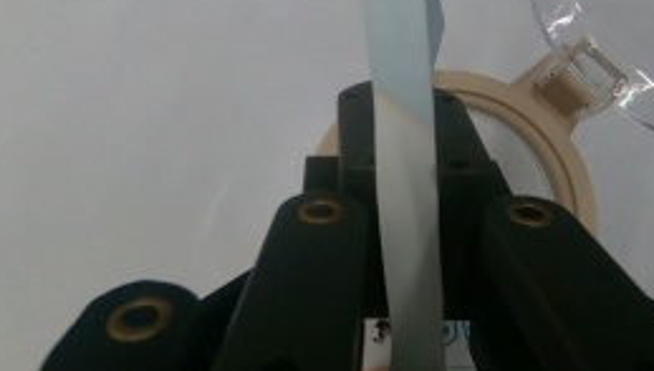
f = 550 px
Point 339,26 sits 9.7 inches from the camera.
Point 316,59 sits 9.6 inches from the camera.
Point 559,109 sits 5.9 inches from the camera.
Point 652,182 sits 9.7 inches from the camera.
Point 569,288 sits 2.5 inches from the camera.
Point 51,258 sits 9.0 inches from the camera.
